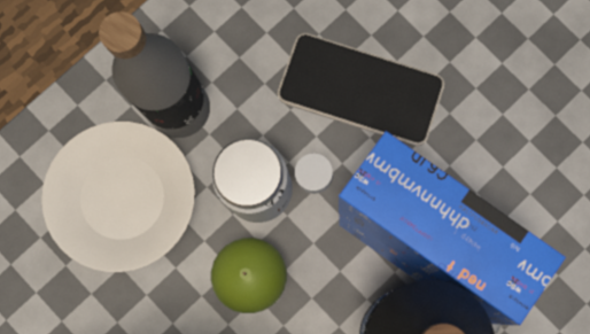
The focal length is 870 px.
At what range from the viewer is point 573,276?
0.809 meters

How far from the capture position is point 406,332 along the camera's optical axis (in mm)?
541

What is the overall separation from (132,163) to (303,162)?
0.166m

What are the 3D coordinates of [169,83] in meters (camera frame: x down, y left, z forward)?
(-0.067, 0.101, 0.705)

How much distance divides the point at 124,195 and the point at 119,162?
0.033 m

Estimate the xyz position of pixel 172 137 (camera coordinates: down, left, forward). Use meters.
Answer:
(-0.029, 0.118, 0.851)

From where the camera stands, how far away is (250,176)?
2.414 feet

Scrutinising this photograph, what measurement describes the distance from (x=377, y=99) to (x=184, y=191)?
204mm

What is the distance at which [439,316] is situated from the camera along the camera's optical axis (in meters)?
0.538

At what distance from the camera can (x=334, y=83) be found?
845mm

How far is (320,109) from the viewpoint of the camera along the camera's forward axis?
0.841 meters

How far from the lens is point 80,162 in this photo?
84.2 cm

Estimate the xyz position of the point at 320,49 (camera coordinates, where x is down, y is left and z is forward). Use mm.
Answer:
(-115, -25, 851)

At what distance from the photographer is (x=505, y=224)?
2.013 feet

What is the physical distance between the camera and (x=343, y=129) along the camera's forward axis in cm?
84.5
